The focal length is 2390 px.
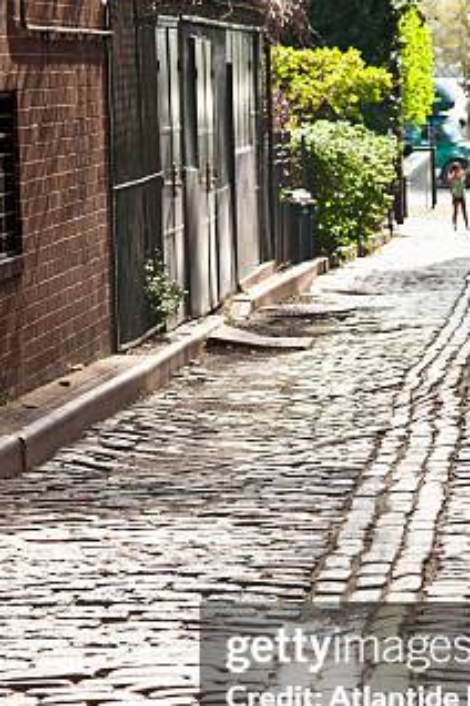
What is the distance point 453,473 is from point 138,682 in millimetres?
5209

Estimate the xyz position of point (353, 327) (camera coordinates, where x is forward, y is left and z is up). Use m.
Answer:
(24.77, -1.23, 0.26)

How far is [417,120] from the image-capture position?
60526mm

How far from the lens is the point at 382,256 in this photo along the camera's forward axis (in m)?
39.9

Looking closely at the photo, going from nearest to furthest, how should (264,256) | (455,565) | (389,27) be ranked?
(455,565) < (264,256) < (389,27)

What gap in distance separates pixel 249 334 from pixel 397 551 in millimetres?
12703

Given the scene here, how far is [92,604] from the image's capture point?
32.2ft

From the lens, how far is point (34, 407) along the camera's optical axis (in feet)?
53.0

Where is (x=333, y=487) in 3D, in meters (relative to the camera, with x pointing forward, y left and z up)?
(13.10, -0.54, -0.74)

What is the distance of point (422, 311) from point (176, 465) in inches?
481

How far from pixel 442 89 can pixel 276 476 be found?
220 ft

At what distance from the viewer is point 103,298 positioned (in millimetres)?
20133

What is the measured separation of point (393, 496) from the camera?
494 inches

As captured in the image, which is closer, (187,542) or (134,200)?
(187,542)

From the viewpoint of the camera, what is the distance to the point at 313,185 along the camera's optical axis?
120ft

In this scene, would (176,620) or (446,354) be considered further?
(446,354)

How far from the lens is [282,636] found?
9090 mm

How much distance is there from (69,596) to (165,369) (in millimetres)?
9869

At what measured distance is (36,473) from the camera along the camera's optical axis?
1412 centimetres

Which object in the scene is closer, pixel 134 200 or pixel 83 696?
pixel 83 696

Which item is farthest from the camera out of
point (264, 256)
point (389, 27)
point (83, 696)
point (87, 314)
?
point (389, 27)

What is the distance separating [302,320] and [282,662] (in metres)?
17.4

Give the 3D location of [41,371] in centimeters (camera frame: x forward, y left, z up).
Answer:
(1774, 144, -14)
